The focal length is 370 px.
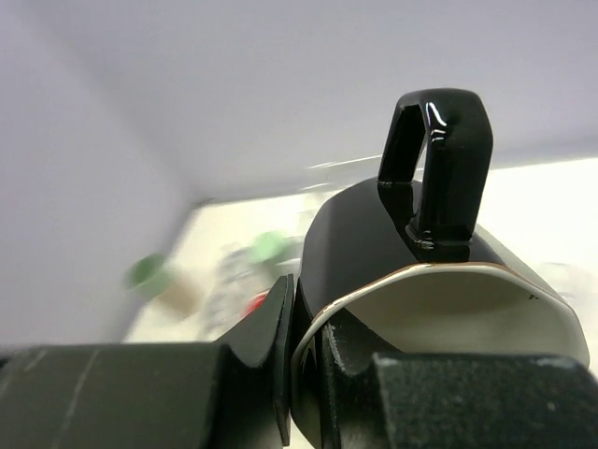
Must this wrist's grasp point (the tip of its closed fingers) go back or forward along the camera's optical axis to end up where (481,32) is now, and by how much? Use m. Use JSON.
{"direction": "forward", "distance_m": 0.384}

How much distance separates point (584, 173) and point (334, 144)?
45.2 cm

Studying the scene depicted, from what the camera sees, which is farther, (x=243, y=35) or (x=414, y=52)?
(x=243, y=35)

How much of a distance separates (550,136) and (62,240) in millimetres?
970

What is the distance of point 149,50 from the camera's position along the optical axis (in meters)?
0.733

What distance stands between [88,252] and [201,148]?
0.359 m

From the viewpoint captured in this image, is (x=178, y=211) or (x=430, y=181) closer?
(x=430, y=181)

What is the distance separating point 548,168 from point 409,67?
0.299 m

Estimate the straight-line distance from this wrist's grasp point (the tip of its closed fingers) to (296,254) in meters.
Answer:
0.417

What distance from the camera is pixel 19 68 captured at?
719mm

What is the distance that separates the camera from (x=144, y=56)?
2.462 feet

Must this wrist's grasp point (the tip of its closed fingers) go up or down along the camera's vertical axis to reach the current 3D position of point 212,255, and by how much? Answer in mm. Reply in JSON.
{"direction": "down", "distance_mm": 45}

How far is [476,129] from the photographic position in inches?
3.27

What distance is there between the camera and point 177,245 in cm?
102.8

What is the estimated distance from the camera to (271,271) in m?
0.579

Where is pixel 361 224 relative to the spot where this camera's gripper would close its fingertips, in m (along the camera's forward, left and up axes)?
(-0.032, -0.019, 0.020)

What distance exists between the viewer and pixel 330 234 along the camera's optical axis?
12.3cm

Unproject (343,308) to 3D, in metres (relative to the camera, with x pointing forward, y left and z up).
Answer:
(0.102, -0.010, -0.021)

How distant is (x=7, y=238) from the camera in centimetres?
69.0

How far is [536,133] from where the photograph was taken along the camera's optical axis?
2.077 feet

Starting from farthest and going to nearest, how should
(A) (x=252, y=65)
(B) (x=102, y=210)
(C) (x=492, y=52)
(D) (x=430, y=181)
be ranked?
1. (B) (x=102, y=210)
2. (A) (x=252, y=65)
3. (C) (x=492, y=52)
4. (D) (x=430, y=181)

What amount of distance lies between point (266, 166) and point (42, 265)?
525mm

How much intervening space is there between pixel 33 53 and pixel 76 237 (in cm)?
38.2

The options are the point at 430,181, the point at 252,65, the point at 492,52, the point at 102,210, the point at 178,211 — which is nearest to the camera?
the point at 430,181

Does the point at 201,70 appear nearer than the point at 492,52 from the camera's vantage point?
No

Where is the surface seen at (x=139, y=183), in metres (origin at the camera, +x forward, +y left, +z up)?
(0.938, 0.428, 0.119)

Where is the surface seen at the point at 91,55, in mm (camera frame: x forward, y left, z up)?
(791, 469, 380)
